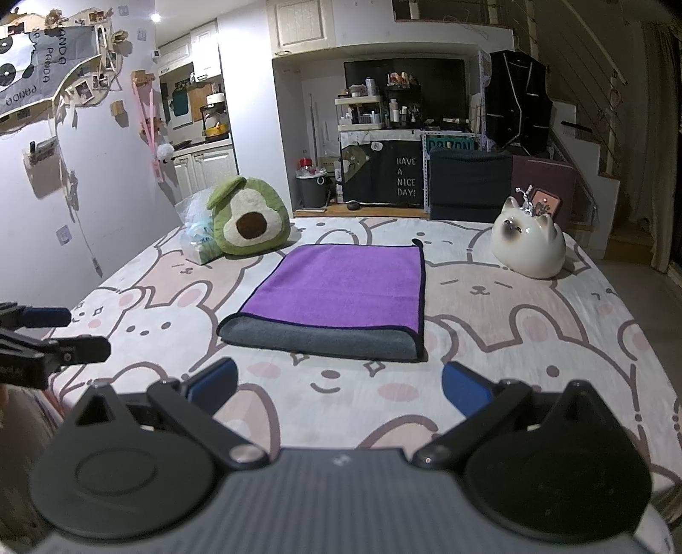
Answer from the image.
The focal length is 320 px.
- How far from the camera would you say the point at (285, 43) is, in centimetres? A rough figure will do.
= 171
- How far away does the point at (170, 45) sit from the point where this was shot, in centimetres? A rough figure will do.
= 187
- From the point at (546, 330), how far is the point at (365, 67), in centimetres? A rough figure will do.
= 247
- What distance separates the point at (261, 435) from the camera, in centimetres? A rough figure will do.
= 32
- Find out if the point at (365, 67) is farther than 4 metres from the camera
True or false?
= false
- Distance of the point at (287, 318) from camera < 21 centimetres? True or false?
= false
